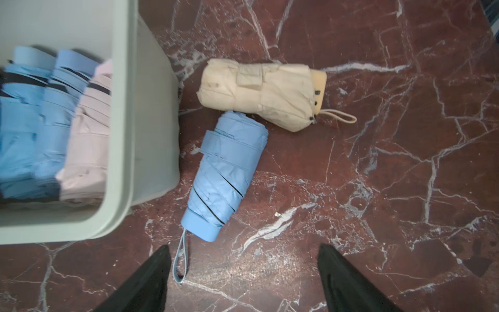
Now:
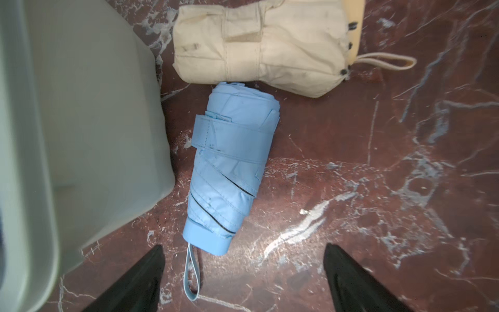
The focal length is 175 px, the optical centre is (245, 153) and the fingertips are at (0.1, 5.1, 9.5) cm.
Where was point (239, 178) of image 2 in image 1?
[234, 180]
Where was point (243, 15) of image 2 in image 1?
[251, 72]
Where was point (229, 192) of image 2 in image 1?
[225, 190]
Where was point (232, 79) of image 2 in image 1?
[237, 110]
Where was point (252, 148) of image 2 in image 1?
[246, 159]
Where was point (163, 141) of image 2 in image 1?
[176, 146]
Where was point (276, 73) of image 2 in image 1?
[268, 112]
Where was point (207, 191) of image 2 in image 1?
[208, 188]
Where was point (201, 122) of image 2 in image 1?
[210, 136]
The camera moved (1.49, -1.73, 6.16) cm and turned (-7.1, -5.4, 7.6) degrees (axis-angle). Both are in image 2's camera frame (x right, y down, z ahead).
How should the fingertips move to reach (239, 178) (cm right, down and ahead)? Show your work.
Match in image 1: (234, 180)
Lens distortion: small
With the camera's turn undone = (234, 180) rotated by (7.1, 5.4, -7.6) degrees = (253, 158)
Parallax in y = 158 − 178 = -20 px
Pixels from centre = 158 − 153 = 5 px
Depth = (focal length × move down − pixels from centre × move ahead) ÷ parallax = (175 × (-1.73) − 5 × 6.16) ÷ (-20) = (-302.75 − 30.8) ÷ (-20) = -333.55 ÷ (-20) = 16.7 cm
Right of the camera ≈ -0.5 cm
Down from the camera ≈ 2.2 cm
Offset = (right, down, depth) − fingertips = (-0.5, 2.2, 16.7) − (0.1, 5.1, 9.5) = (-0.6, -2.9, 7.2) cm
Between the fingers? no
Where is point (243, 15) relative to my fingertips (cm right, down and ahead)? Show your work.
Match in image 1: (251, 72)
Lens distortion: small
With the camera's turn undone = (251, 72) rotated by (7.1, 5.4, -7.6) degrees = (255, 42)
Parallax in y = 42 − 15 = 27 px
Pixels from centre = 42 − 153 = -111 px
Depth = (focal length × move down − pixels from centre × move ahead) ÷ parallax = (175 × (-1.73) − (-111) × 6.16) ÷ 27 = (-302.75 − (-683.76)) ÷ 27 = 381.01 ÷ 27 = 14.1 cm
Right of the camera ≈ -0.1 cm
Down from the camera ≈ -10.4 cm
Offset = (right, down, depth) − fingertips = (-0.1, -10.4, 14.1) − (0.1, 5.1, 9.5) = (-0.2, -15.5, 4.6) cm
Between the fingers? no
